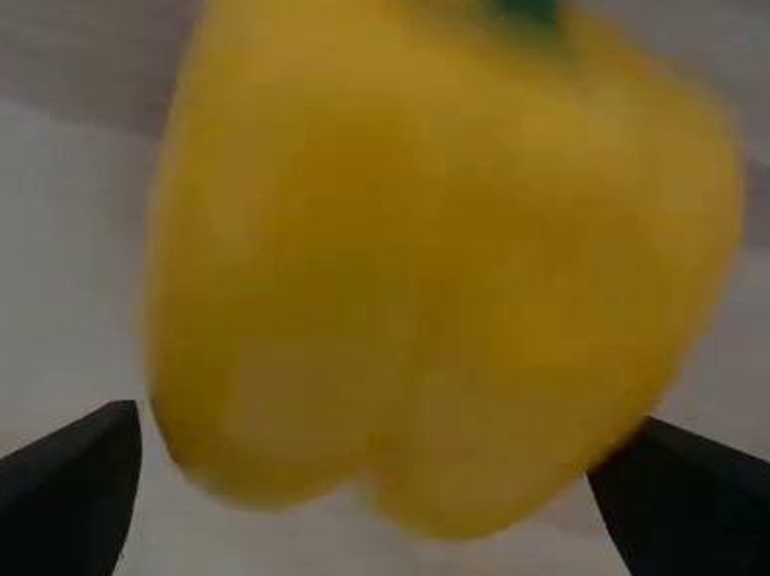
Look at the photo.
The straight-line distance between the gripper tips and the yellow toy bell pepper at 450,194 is 42 mm.
